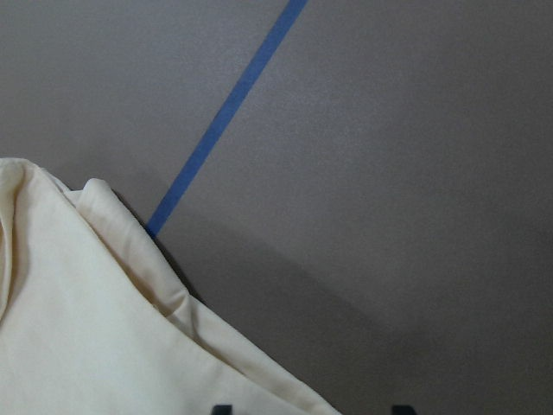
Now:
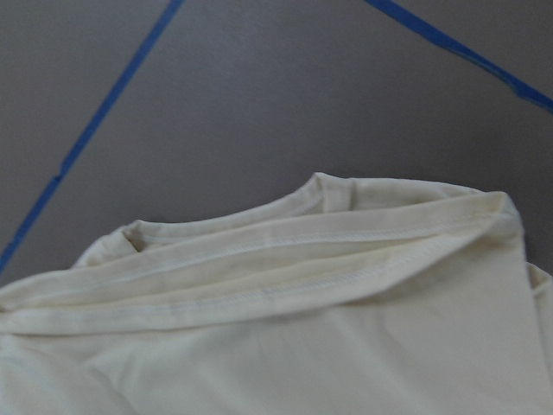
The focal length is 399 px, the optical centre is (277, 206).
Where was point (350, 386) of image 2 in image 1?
out of view
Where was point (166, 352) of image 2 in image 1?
out of view
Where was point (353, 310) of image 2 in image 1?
out of view
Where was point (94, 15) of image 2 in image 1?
[147, 79]
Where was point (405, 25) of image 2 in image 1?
out of view
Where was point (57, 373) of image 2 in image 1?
out of view
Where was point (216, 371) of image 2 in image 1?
out of view
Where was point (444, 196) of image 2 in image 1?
out of view
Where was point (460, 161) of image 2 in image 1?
out of view
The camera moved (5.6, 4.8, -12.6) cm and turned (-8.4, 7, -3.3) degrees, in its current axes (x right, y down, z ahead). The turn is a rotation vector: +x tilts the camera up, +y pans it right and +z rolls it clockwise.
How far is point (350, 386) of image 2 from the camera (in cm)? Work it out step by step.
Match in image 1: out of view, so can't triangulate
Estimated depth ≈ 27.7 cm
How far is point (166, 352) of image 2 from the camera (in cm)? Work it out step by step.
Match in image 1: out of view, so can't triangulate
Estimated depth ≈ 31.2 cm
